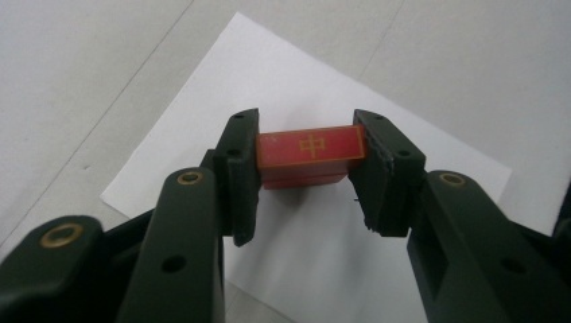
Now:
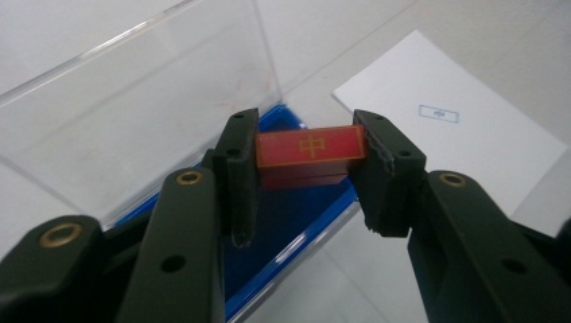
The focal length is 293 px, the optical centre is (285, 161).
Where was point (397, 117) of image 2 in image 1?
hidden
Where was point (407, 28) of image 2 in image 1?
[223, 14]
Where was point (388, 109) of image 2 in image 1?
hidden
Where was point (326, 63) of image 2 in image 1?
[84, 137]
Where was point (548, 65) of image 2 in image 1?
[464, 17]
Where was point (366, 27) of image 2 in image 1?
[149, 33]
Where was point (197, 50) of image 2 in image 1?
out of view
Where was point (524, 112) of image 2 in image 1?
[439, 122]
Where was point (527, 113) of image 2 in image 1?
[443, 123]
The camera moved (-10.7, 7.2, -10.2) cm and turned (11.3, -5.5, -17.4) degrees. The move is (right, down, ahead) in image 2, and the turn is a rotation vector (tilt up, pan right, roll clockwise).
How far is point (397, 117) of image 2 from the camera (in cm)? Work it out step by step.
Same point in image 1: hidden, so can't triangulate
Depth ≈ 22.3 cm
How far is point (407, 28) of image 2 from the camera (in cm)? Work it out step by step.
Same point in image 1: (223, 14)
Lens distortion: small
Corrected for the turn = (223, 14) rotated by (-11.3, 5.5, 17.4) degrees = (289, 74)
Shift in x = 289 - 407 = -118 px
Pixels from centre = 289 - 285 = 4 px
Depth = (focal length * move right - pixels from centre * move ahead) / shift = (293 * (-10.7) - 4 * (-10.2)) / (-118) = (-3135.1 - (-40.8)) / (-118) = -3094.3 / (-118) = 26.2 cm
